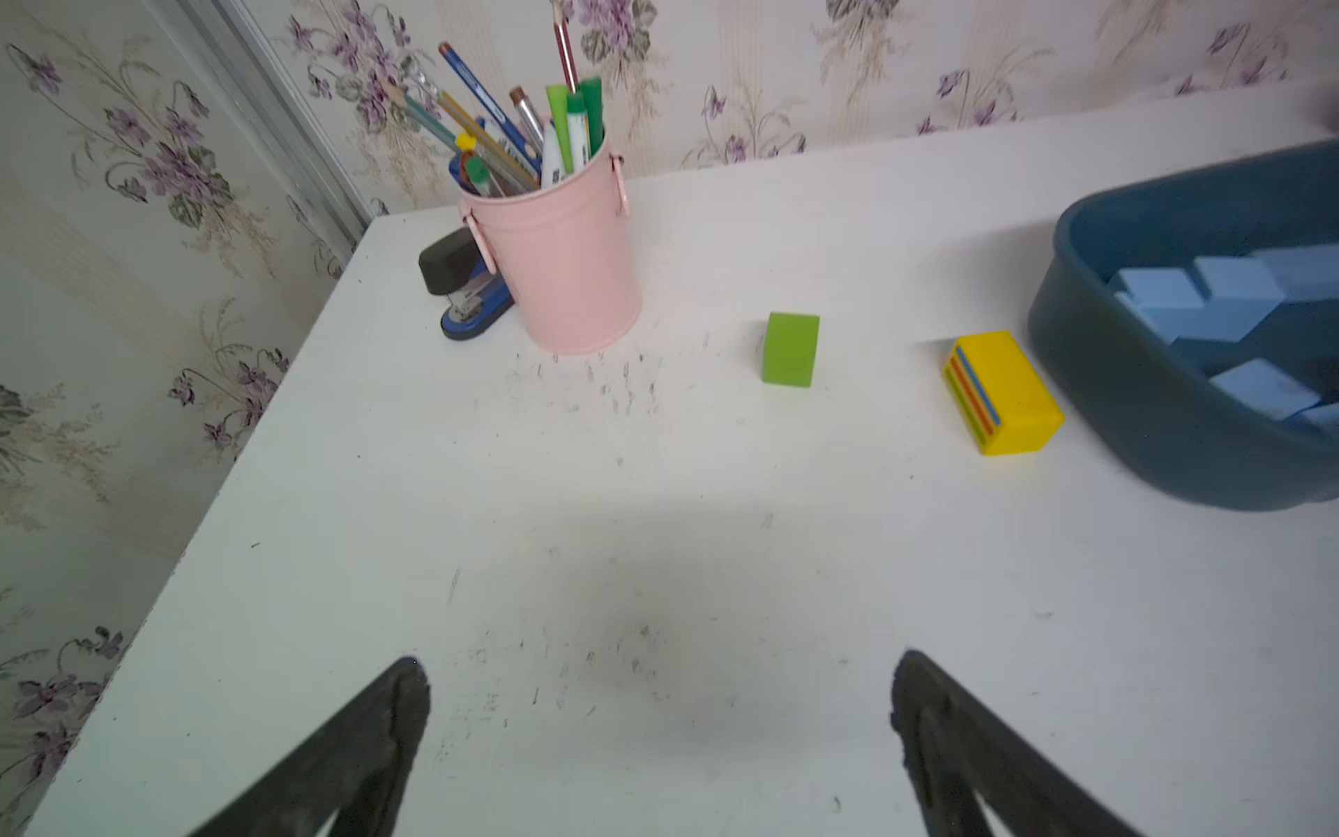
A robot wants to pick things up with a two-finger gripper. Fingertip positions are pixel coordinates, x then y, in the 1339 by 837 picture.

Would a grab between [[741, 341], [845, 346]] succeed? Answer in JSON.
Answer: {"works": true}

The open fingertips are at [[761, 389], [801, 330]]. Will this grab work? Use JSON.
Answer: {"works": true}

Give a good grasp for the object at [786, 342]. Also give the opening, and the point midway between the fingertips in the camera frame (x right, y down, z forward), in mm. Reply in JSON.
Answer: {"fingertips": [[749, 355], [831, 365]], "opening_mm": 50, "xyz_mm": [80, -30, 296]}

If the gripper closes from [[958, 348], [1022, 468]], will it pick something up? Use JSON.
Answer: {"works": true}

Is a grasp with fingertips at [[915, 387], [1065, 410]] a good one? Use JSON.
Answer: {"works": false, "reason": "blocked"}

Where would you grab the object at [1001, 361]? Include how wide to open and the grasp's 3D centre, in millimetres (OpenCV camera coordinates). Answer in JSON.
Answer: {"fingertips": [[936, 347], [1002, 475]], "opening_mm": 83, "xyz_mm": [169, -3, 260]}

